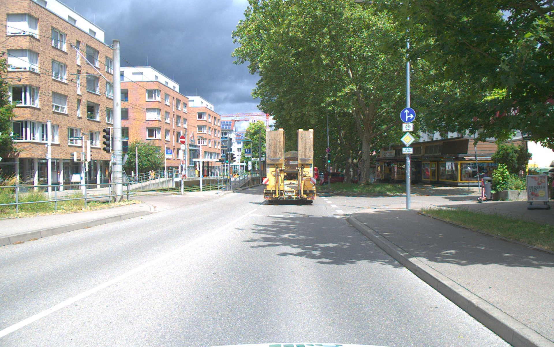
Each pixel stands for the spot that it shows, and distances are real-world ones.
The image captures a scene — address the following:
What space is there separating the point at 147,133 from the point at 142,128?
1.04m

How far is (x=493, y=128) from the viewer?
9.78 meters

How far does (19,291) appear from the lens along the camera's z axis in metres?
6.05

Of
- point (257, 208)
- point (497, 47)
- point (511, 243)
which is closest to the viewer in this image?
point (497, 47)

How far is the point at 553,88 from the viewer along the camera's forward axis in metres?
8.25

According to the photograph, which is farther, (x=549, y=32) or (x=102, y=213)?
(x=102, y=213)

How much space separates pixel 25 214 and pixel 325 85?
70.5 ft

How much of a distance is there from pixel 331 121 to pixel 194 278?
124 feet

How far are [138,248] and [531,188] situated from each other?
1414cm

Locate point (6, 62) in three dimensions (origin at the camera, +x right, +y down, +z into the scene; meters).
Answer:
(-20.18, -7.58, 34.19)

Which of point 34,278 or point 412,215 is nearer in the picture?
point 34,278

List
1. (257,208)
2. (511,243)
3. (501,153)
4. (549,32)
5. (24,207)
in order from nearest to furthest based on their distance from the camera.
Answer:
(549,32) < (511,243) < (24,207) < (257,208) < (501,153)

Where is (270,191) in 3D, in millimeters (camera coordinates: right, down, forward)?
(-538, 944, 22264)

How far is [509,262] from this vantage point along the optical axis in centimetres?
718

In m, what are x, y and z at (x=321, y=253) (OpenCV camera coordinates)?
(0.78, 1.54, 9.11)

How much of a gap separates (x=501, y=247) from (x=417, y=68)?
11.6ft

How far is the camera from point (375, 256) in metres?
8.86

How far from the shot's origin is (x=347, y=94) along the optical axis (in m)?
30.1

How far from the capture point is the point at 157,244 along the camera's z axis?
9982 mm

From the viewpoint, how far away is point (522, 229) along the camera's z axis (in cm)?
1053

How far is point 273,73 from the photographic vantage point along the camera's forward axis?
3647cm

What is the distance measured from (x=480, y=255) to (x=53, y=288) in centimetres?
659

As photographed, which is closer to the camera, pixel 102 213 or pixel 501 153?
pixel 102 213
